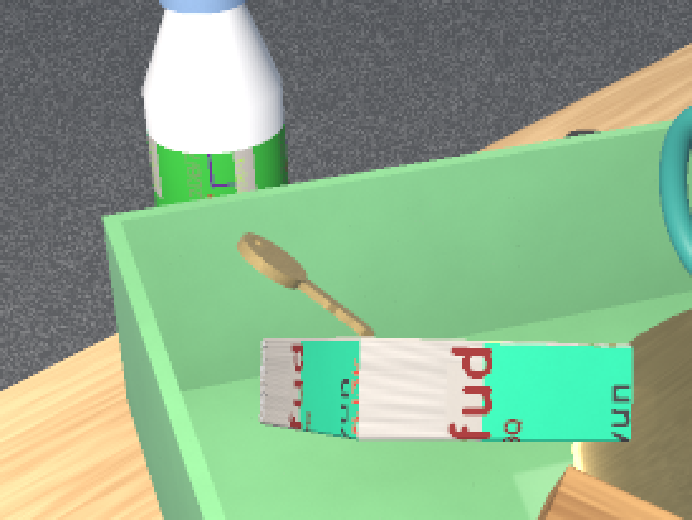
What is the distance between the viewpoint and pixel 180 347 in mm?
573

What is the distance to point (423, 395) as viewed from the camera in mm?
445

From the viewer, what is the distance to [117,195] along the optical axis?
2652mm

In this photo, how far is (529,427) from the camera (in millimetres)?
455

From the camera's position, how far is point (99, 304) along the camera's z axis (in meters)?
2.370

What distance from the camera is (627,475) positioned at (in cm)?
51.1

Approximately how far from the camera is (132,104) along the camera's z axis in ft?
9.659

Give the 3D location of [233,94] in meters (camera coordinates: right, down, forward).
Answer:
(-0.037, -0.055, 0.547)

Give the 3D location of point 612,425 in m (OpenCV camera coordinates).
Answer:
(0.075, 0.047, 0.463)

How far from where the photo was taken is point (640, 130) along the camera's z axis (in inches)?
23.02

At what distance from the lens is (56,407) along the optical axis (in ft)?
1.911
